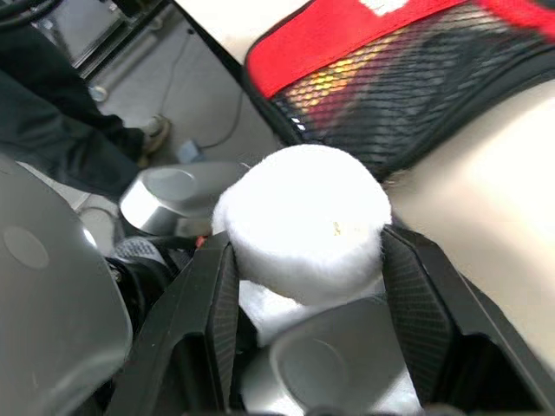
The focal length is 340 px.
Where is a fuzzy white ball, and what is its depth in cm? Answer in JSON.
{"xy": [303, 208], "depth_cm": 8.9}
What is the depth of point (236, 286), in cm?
9.0
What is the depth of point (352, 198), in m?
0.092
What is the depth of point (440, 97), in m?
0.157
